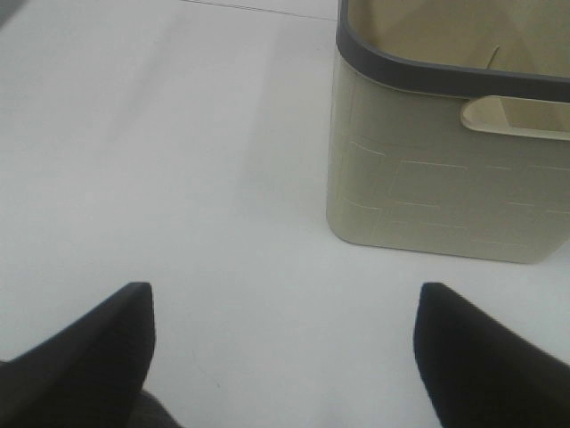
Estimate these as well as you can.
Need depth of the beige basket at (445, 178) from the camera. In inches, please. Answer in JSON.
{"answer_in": 13}
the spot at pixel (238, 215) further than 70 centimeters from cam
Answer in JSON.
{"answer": false}
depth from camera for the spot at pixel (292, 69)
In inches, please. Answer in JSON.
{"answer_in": 24}
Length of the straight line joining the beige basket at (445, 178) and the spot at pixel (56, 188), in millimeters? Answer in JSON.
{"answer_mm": 373}
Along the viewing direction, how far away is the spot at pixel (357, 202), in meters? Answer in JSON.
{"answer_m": 0.37}
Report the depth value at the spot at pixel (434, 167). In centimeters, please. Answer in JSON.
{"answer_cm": 32}
